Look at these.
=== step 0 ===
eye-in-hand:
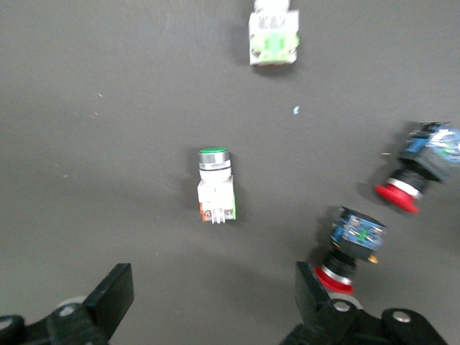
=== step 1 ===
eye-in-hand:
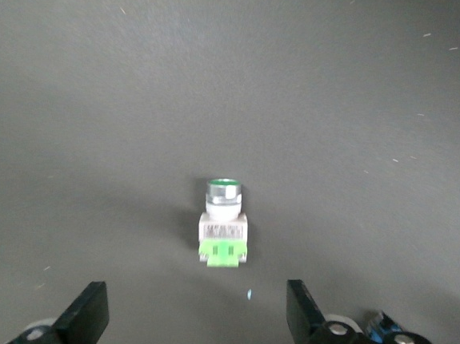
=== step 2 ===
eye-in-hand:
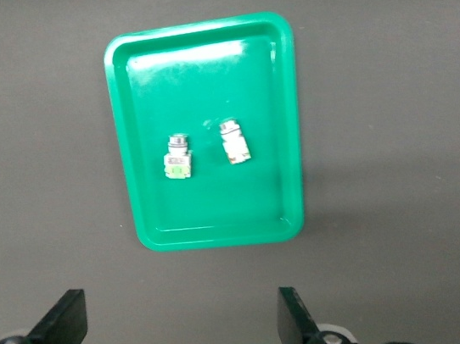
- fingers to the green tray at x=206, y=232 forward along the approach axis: 374 mm
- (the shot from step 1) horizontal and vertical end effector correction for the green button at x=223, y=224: right: 15 mm, then up: 26 mm
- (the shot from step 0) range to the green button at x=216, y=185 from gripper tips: 91 mm
